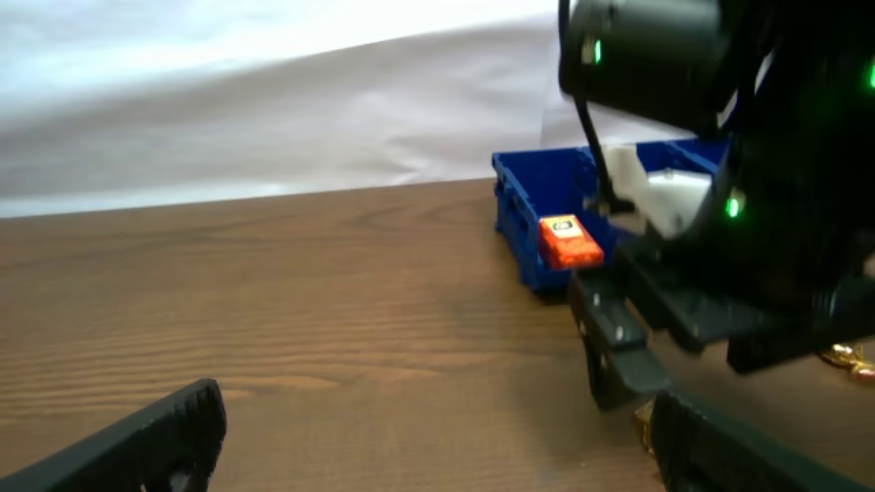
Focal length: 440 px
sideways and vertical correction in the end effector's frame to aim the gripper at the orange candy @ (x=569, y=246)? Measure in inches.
Right by 4.1 in / down by 3.8 in
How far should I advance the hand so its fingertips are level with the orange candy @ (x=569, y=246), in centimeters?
About 28.2 cm
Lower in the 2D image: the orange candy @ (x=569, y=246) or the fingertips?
The fingertips
